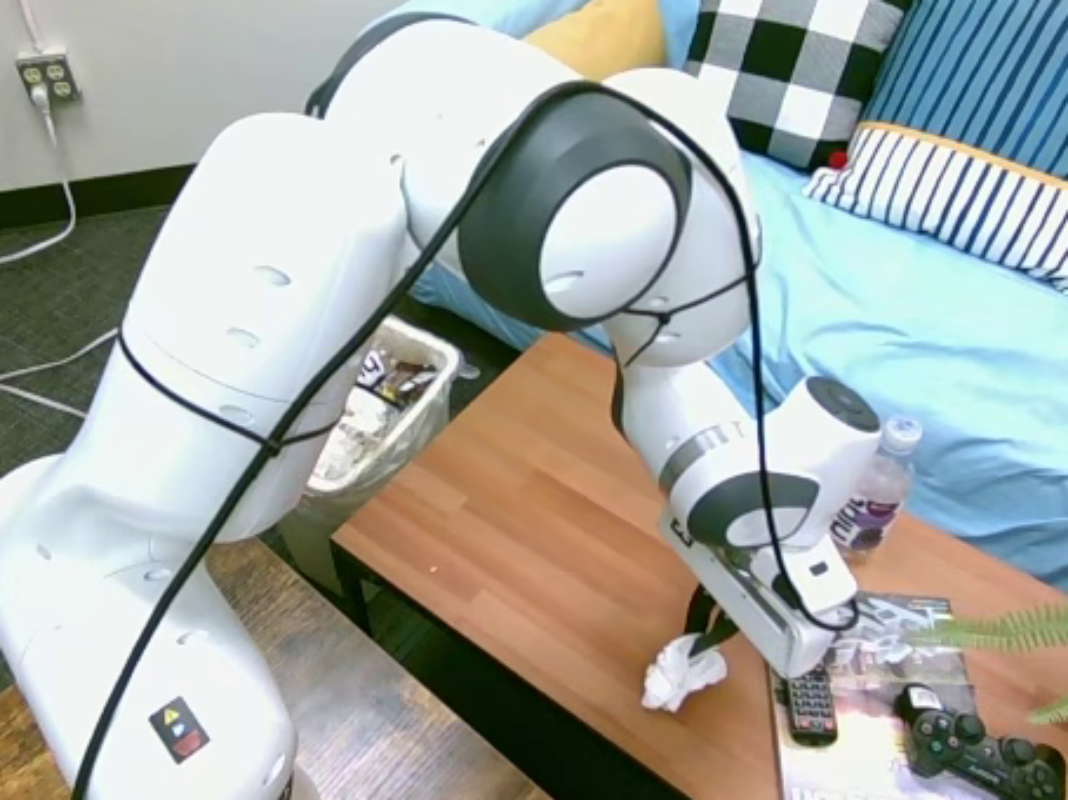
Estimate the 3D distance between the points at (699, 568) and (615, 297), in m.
0.560
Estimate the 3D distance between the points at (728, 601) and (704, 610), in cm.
4.8
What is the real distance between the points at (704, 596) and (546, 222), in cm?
63.3
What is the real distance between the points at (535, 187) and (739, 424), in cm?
42.0
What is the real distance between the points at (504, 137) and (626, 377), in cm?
40.3
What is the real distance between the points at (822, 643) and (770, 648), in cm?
4.9
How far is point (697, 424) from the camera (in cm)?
72.0
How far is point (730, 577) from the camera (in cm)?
84.8
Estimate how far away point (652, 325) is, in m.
0.529
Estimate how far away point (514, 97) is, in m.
0.382
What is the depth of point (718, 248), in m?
0.487
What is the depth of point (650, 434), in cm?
74.4
